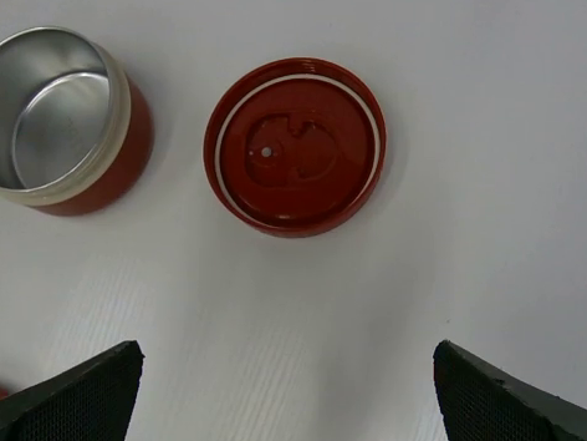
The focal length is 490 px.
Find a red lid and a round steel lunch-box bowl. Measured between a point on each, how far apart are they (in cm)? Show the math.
Red lid: at (294, 137), depth ≈ 32.1 cm
Round steel lunch-box bowl: at (54, 125), depth ≈ 35.2 cm
Offset across the image ≈ 17.6 cm
Depth offset = 35.2 - 32.1 = 3.1 cm
Distance = √(offset across the image² + depth offset²) = √(17.6² + 3.1²) = 17.9 cm
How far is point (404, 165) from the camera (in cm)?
31.3
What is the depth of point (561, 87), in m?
0.30
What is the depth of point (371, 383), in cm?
29.6
